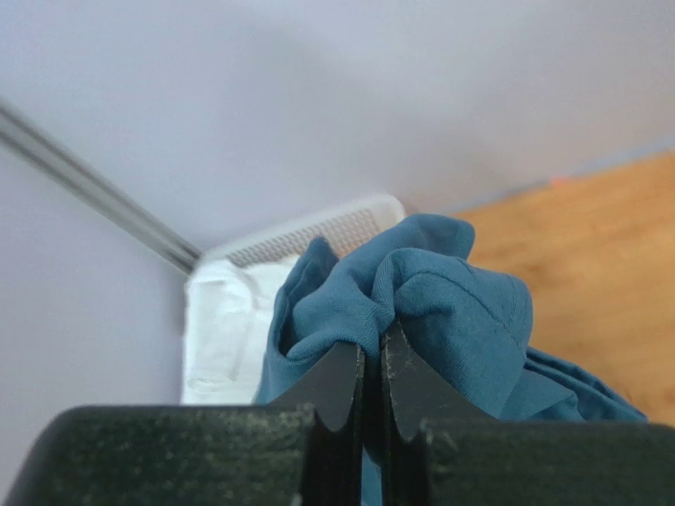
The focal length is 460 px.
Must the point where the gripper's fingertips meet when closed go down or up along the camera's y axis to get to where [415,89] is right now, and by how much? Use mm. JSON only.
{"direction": "up", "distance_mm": 221}

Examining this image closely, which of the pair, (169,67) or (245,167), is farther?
(245,167)

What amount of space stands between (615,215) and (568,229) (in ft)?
0.217

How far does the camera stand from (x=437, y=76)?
542 millimetres

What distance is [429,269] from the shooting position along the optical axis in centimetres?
12.5

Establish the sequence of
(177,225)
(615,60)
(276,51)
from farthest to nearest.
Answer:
(177,225) > (615,60) > (276,51)

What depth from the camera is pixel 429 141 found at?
2.069ft

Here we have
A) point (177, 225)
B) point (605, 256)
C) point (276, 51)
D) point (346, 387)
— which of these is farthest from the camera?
point (177, 225)

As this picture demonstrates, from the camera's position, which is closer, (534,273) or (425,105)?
(425,105)

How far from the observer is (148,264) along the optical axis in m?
0.718

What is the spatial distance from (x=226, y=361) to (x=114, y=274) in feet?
0.637

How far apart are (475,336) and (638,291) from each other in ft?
1.829

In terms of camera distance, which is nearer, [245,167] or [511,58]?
[511,58]

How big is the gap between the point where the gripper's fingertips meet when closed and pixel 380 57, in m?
0.441

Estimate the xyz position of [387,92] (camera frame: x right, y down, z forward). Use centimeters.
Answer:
(6.1, -19.6, 55.5)

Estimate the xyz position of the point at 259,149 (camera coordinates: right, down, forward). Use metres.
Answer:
(-0.101, -0.136, 0.612)

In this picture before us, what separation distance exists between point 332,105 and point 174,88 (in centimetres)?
18.0

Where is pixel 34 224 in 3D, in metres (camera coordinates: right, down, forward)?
(-0.349, -0.033, 0.557)

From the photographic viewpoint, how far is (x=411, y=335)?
0.125 meters

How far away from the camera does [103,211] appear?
25.66 inches

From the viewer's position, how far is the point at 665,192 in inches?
23.61

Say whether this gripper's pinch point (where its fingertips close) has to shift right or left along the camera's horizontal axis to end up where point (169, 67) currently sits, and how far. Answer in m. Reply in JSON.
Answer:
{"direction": "left", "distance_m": 0.190}

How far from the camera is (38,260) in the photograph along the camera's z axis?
548 millimetres

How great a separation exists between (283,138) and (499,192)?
0.364 meters

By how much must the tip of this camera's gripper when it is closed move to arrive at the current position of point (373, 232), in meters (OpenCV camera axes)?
(0.046, -0.054, 0.585)

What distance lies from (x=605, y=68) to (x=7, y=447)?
783 millimetres

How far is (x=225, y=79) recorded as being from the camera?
1.714 ft
